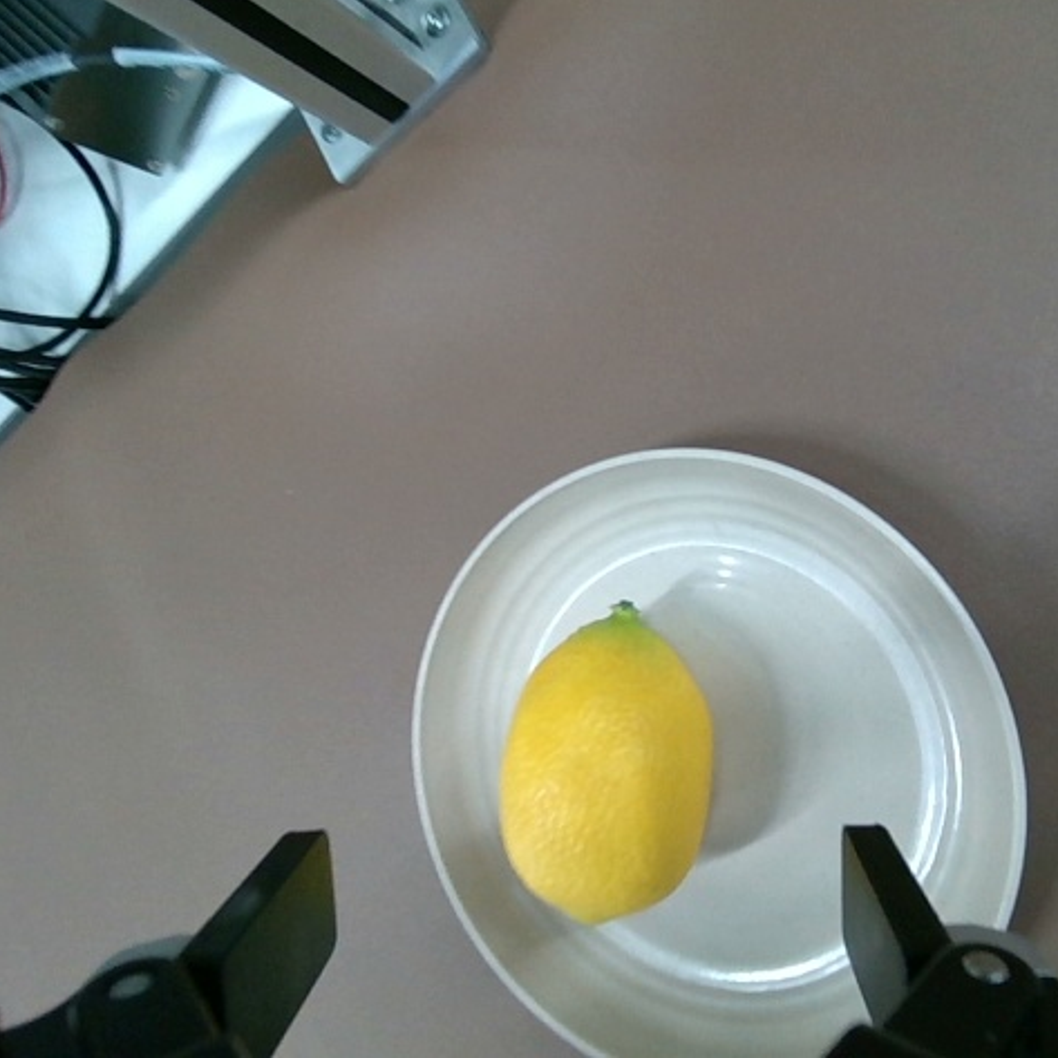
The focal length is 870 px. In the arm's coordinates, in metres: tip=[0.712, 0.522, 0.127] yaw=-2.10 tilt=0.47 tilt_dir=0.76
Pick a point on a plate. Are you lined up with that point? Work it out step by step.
Plate: pixel (844, 667)
Going straight down, the gripper lands at: (774, 716)
Error right in the picture ~ 0.023 m
Error up in the picture ~ 0.017 m
Picture right, in the arm's axes = (cos(yaw), sin(yaw)) = (cos(-2.10), sin(-2.10)) = (-0.505, -0.863)
Picture up, in the arm's axes = (-sin(yaw), cos(yaw)) = (0.863, -0.505)
Move = error right * picture right + error up * picture up = 0.023 * (-0.505, -0.863) + 0.017 * (0.863, -0.505) = (0.003, -0.028) m
Target = tip + move = (0.712, 0.522) + (0.003, -0.028) = (0.715, 0.494) m
Length of the move = sqrt(0.003**2 + (-0.028)**2) = 0.028 m
Lined up (within 0.02 m)? 0.028 >= 0.02, so no
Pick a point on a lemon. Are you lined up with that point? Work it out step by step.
Lemon: pixel (605, 790)
Going straight down, the gripper lands at: (774, 716)
Error right in the picture ~ -0.028 m
Error up in the picture ~ -0.011 m
Picture right, in the arm's axes = (cos(yaw), sin(yaw)) = (cos(-2.10), sin(-2.10)) = (-0.505, -0.863)
Picture up, in the arm's axes = (-sin(yaw), cos(yaw)) = (0.863, -0.505)
Move = error right * picture right + error up * picture up = -0.028 * (-0.505, -0.863) + (-0.011) * (0.863, -0.505) = (0.005, 0.030) m
Target = tip + move = (0.712, 0.522) + (0.005, 0.030) = (0.717, 0.552) m
Length of the move = sqrt(0.005**2 + 0.030**2) = 0.030 m
Lined up (within 0.02 m)? 0.030 >= 0.02, so no
